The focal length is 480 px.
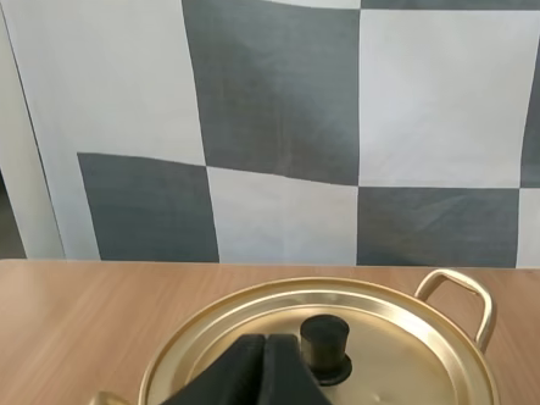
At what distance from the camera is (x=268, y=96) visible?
0.447 meters

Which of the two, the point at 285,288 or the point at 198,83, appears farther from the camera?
the point at 198,83

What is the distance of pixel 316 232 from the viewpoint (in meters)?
0.477

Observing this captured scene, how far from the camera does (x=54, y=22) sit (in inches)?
19.10

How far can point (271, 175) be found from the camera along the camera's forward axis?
18.56 inches

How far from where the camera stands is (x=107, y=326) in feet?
1.279

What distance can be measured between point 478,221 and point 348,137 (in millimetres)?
149

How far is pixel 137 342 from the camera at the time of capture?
369 millimetres

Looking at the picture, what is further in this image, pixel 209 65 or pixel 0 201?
pixel 0 201

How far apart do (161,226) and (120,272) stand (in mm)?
89

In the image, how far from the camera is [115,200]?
550 millimetres

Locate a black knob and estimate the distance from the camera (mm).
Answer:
[323,348], 211 mm

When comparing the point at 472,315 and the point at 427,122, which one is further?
the point at 427,122

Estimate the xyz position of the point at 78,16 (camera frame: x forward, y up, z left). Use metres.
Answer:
(0.474, 0.173, 0.178)

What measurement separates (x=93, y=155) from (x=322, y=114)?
257 millimetres

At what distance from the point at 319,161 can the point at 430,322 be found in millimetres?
223

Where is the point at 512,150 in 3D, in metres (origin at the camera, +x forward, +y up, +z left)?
(0.424, 0.049, -0.226)

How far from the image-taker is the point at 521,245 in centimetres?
43.4
